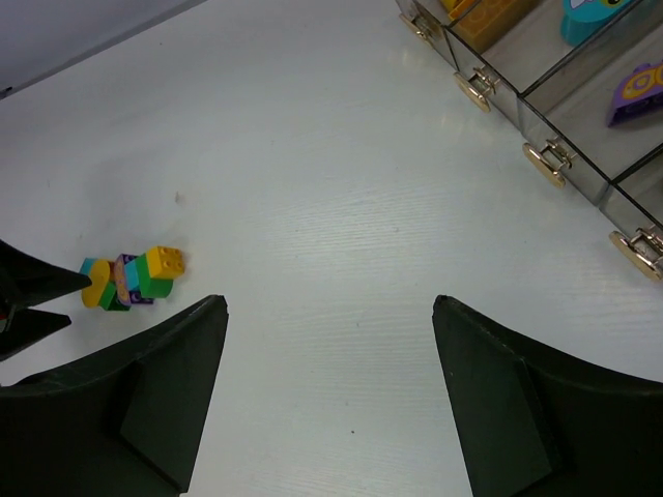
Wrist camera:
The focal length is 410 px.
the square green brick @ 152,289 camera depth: 0.451 meters
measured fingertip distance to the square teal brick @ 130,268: 0.387 meters
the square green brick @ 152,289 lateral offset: 0.195 meters to the left
